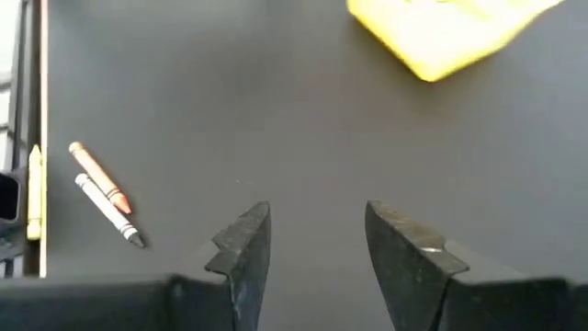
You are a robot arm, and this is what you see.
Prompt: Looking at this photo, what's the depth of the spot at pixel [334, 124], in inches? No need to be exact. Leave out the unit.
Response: 11

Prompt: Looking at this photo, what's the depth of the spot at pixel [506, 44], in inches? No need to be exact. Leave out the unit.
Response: 12

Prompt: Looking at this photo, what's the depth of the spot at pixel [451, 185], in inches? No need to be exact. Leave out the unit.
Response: 9

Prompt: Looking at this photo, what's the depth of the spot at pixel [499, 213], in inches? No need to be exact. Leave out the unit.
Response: 9

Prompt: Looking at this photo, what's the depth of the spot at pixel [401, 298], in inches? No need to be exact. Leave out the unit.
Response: 3

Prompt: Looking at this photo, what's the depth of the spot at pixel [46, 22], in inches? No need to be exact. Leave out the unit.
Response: 15

